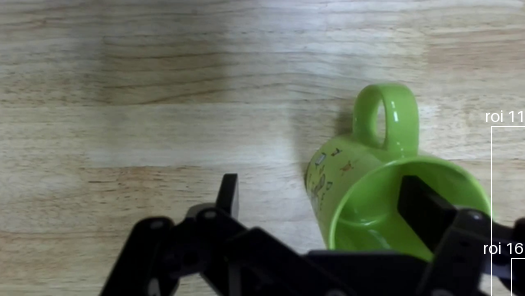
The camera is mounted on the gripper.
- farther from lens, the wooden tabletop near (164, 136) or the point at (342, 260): wooden tabletop near (164, 136)
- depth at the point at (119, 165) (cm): 24.8
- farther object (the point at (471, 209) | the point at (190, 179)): point at (190, 179)
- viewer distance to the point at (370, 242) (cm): 22.4
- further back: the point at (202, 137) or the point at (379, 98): point at (202, 137)
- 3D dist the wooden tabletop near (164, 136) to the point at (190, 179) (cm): 4.2
